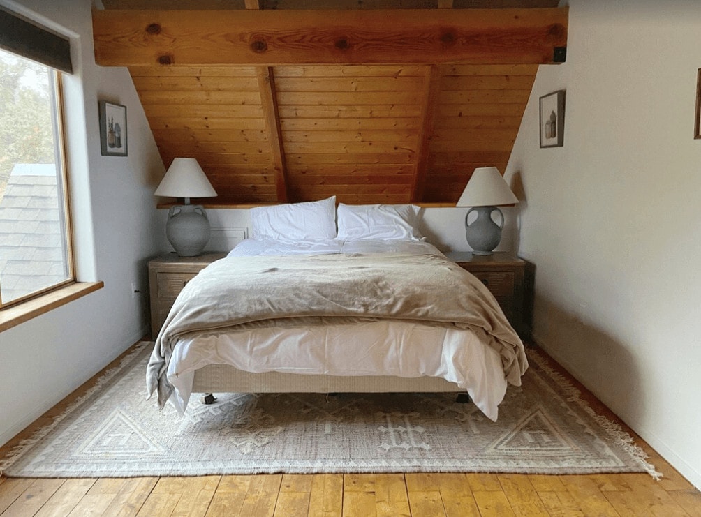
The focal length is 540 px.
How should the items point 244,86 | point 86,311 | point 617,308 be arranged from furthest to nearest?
point 244,86 > point 86,311 > point 617,308

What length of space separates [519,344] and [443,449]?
1.85ft

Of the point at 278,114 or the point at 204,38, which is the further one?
the point at 278,114

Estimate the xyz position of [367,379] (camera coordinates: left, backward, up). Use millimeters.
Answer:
(-78, -2459, -551)

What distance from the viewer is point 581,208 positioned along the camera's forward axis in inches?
120

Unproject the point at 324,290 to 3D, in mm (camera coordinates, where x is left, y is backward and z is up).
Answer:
(117, -2430, -144)

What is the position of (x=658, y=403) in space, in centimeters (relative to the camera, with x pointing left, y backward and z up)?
(-131, -230, -62)

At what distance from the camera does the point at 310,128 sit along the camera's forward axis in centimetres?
407

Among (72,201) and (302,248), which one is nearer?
(72,201)

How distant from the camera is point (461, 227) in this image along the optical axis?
4.39 meters

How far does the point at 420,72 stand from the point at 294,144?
1.11 meters

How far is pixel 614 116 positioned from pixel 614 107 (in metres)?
0.05

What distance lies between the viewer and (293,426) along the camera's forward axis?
2518mm

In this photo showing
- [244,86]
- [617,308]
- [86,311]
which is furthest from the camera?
[244,86]

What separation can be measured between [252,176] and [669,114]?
3.08 metres

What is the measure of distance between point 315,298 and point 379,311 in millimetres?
288

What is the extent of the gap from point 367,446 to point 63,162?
2301 mm

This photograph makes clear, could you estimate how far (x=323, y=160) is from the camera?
170 inches

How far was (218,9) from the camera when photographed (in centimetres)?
343

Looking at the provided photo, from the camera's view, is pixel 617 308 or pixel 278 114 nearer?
pixel 617 308

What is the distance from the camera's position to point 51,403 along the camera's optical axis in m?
2.72

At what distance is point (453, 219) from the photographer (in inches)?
173

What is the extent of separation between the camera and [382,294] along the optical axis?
2.42 metres
